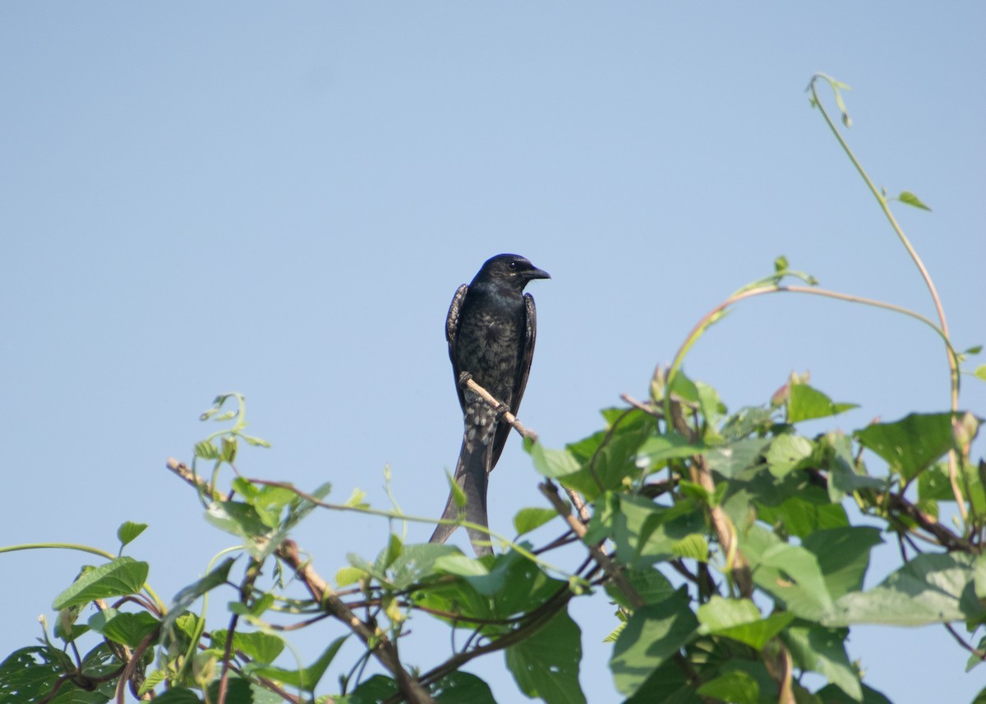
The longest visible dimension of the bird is 0.27 m.
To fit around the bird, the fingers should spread 0.07 m.
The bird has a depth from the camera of 1.33 m.
